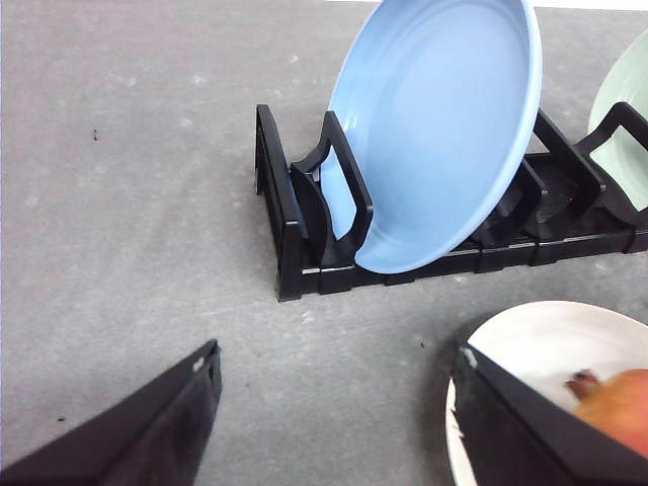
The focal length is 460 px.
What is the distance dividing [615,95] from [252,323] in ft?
1.306

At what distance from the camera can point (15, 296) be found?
299mm

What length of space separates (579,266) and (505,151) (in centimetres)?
20.1

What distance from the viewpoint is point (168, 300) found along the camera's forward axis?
31.2 centimetres

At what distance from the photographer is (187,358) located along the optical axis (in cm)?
11.3

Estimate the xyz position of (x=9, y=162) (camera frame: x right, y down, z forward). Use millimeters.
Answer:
(-266, -65, 374)

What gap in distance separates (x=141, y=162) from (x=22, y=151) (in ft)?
0.311

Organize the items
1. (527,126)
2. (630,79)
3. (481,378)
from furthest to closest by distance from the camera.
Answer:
(630,79) > (527,126) > (481,378)

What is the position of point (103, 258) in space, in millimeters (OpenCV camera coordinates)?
(-165, 11, 327)

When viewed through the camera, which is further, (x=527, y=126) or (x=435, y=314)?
(x=435, y=314)

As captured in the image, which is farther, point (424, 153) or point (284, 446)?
point (424, 153)

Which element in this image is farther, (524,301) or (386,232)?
(524,301)

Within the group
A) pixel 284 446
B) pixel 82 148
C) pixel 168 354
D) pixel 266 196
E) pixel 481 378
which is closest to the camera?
pixel 481 378

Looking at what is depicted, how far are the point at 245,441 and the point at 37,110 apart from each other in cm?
35.9

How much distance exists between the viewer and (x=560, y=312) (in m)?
0.325

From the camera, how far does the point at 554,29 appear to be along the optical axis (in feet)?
2.230

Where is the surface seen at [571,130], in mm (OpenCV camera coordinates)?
(261, -125, 515)

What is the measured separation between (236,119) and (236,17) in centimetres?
21.9

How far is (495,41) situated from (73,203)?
0.319m

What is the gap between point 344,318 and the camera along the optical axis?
1.057ft

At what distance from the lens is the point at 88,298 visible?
305 mm

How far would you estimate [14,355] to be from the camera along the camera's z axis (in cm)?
27.3

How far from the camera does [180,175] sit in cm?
39.2
